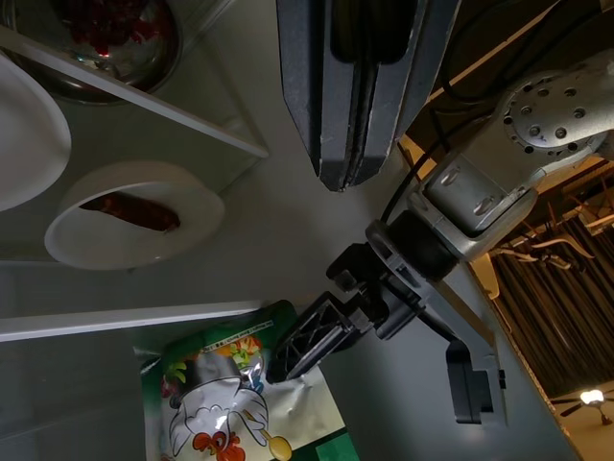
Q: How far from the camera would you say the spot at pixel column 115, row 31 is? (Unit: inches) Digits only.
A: 15.9
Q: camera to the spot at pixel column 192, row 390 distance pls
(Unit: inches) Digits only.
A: 10.4
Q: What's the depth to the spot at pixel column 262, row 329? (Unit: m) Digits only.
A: 0.274
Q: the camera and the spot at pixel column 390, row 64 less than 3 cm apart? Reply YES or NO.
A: NO.
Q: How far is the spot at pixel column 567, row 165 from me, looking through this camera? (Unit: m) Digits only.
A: 0.218
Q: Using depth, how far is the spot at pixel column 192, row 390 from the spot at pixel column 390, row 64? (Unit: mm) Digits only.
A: 261
